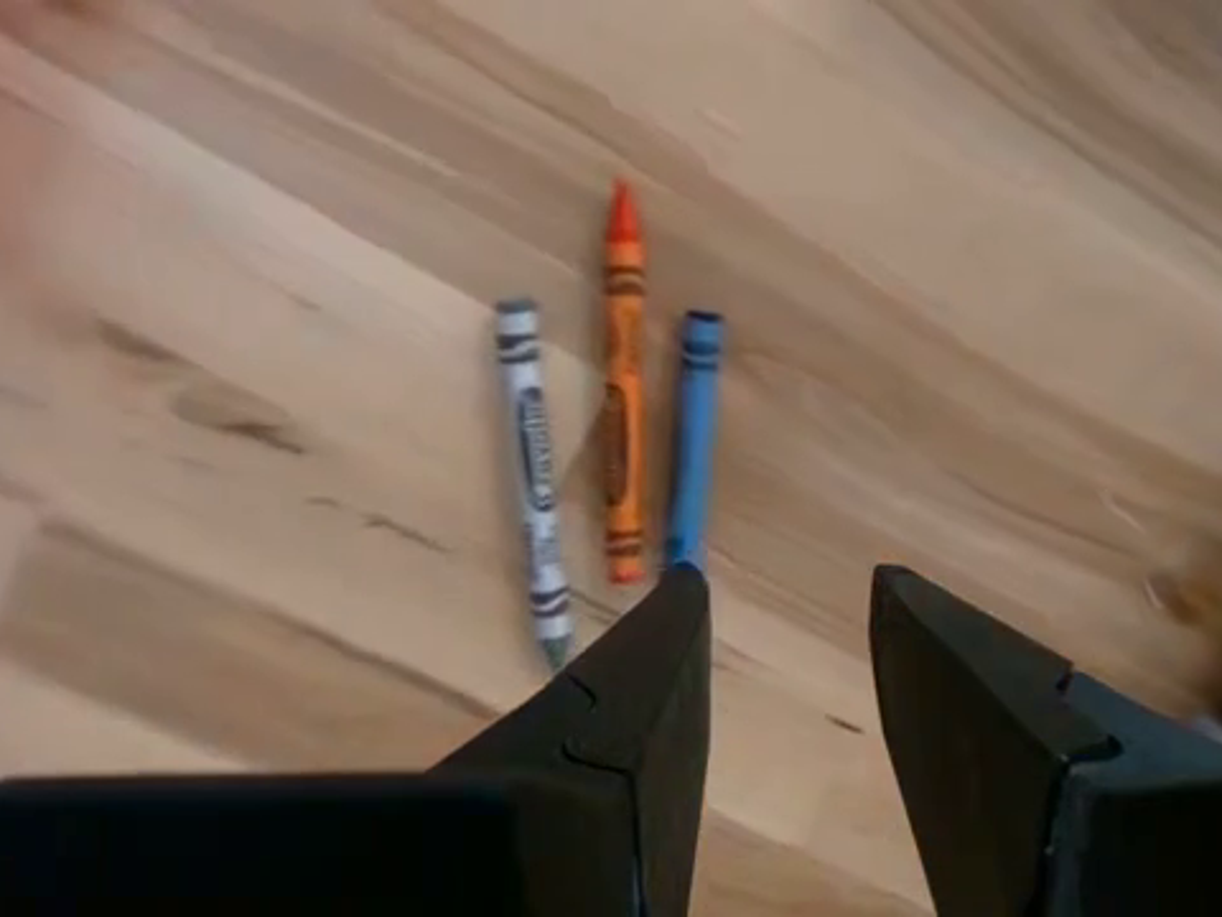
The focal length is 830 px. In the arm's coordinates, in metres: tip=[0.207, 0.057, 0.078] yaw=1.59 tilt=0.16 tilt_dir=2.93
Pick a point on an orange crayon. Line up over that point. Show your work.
Orange crayon: pixel (625, 250)
Where the gripper would land: (754, 457)
Offset right in the image ≈ -0.029 m
Offset up in the image ≈ 0.049 m
Image right, in the arm's axes = (cos(yaw), sin(yaw)) = (cos(1.59), sin(1.59)) = (-0.019, 1.000)
Image up, in the arm's axes = (-sin(yaw), cos(yaw)) = (-1.000, -0.019)
Move = offset right × image right + offset up × image up = -0.029 × (-0.019, 1.000) + 0.049 × (-1.000, -0.019) = (-0.048, -0.030) m
Goal = tip + move = (0.207, 0.057) + (-0.048, -0.030) = (0.159, 0.027) m
Length of the move = √((-0.048)² + (-0.030)²) = 0.057 m
Lined up already (within 0.02 m)? 0.057 ≥ 0.02, so no
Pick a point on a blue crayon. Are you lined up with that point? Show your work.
Blue crayon: pixel (703, 327)
Where the gripper would land: (754, 457)
Offset right in the image ≈ -0.011 m
Offset up in the image ≈ 0.031 m
Image right, in the arm's axes = (cos(yaw), sin(yaw)) = (cos(1.59), sin(1.59)) = (-0.019, 1.000)
Image up, in the arm's axes = (-sin(yaw), cos(yaw)) = (-1.000, -0.019)
Move = offset right × image right + offset up × image up = -0.011 × (-0.019, 1.000) + 0.031 × (-1.000, -0.019) = (-0.031, -0.012) m
Goal = tip + move = (0.207, 0.057) + (-0.031, -0.012) = (0.176, 0.045) m
Length of the move = √((-0.031)² + (-0.012)²) = 0.033 m
Lined up (within 0.02 m)? 0.033 ≥ 0.02, so no
